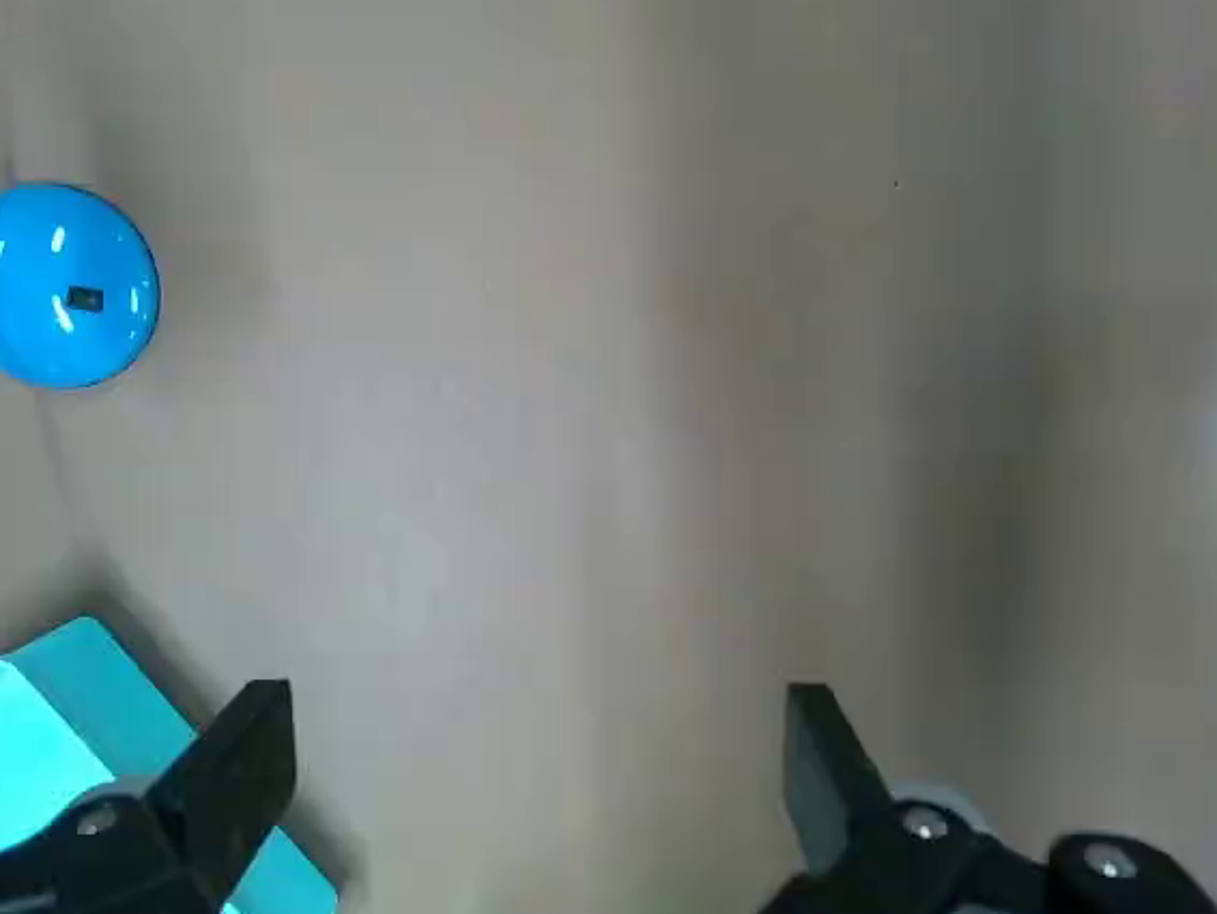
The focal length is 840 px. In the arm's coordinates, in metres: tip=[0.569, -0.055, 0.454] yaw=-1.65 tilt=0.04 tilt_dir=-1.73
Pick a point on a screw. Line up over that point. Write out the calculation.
Screw: pixel (1104, 859)
Where the gripper would land: (561, 413)
Error right in the picture ≈ 0.061 m
Error up in the picture ≈ 0.013 m (as if seen from straight overhead; perspective puts the point's pixel below the landing spot)
Picture right, in the arm's axes = (cos(yaw), sin(yaw)) = (cos(-1.65), sin(-1.65)) = (-0.079, -0.997)
Picture up, in the arm's axes = (-sin(yaw), cos(yaw)) = (0.997, -0.079)
Move = error right * picture right + error up * picture up = 0.061 * (-0.079, -0.997) + 0.013 * (0.997, -0.079) = (0.008, -0.062) m
Target = tip + move = (0.569, -0.055) + (0.008, -0.062) = (0.577, -0.117) m
Distance to move = sqrt(0.008^2 + (-0.062)^2) = 0.063 m
Lined up already (within 0.02 m)? 0.063 >= 0.02, so no
